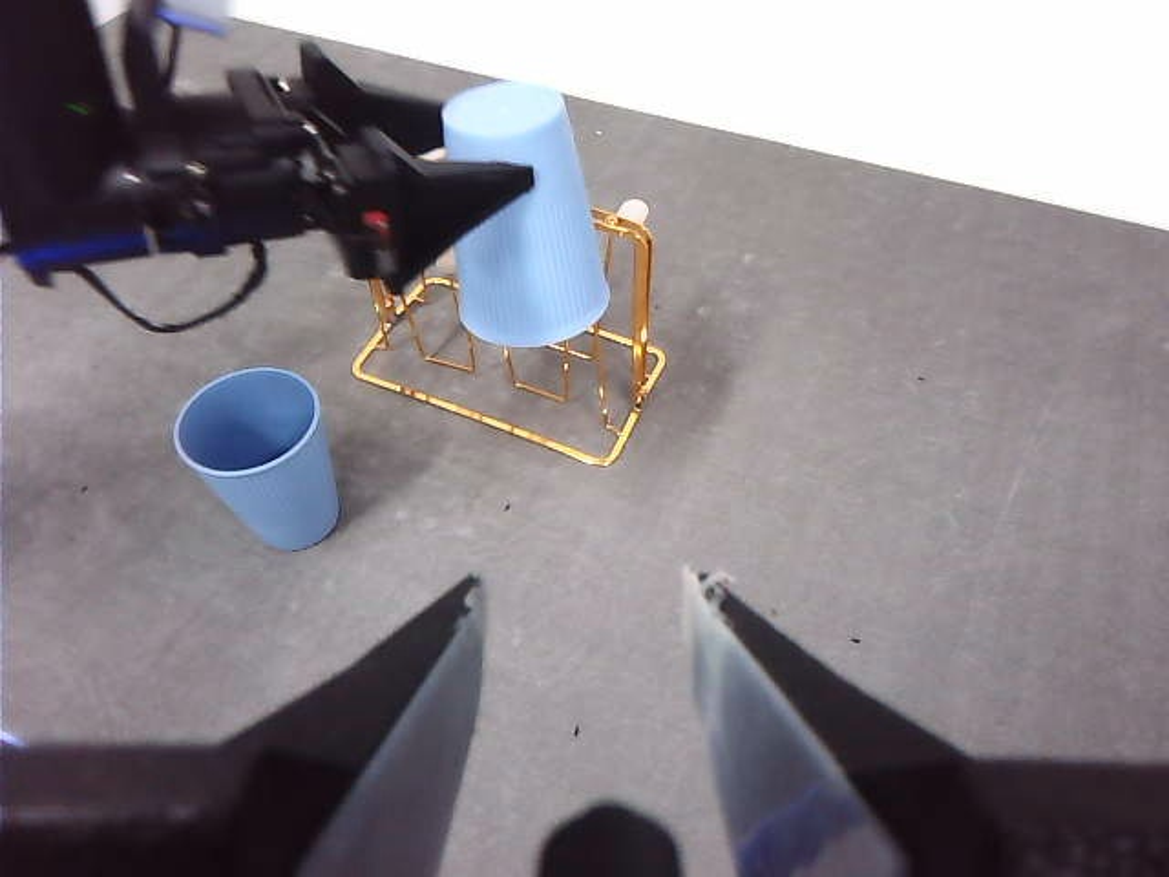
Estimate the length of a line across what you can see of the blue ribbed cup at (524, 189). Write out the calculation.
Real size ~ 13.4 cm
Edge pixels: (514, 83), (539, 345)
Apparent size = sqrt((539 - 514)**2 + (345 - 83)**2) = 263 px
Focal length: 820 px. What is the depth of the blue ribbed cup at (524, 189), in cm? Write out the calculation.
Depth = focal length * real size / apparent size = 820 * 13.4 / 263 = 41.8 cm
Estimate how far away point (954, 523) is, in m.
0.57
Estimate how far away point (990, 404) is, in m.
0.64
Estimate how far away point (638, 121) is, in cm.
87.3
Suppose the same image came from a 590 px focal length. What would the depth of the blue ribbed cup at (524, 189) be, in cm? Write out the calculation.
Depth = focal length * real size / apparent size = 590 * 13.4 / 263 = 30.1 cm
